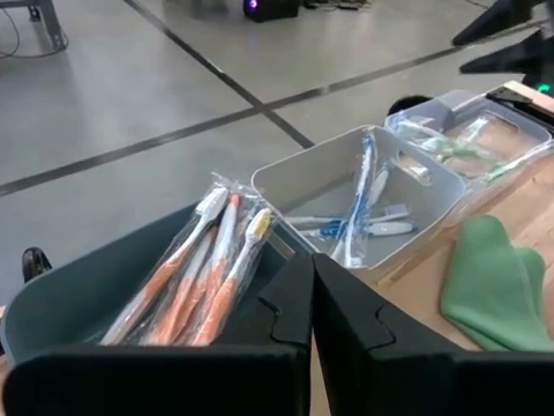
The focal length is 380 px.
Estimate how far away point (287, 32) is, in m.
3.190
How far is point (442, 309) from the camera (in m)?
0.362
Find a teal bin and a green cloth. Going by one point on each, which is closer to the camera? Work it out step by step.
Teal bin: pixel (64, 307), depth ≈ 26.5 cm
Green cloth: pixel (493, 289), depth ≈ 36.7 cm
Comparison: 26.5 < 36.7
Answer: teal bin
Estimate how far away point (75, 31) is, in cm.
273.8
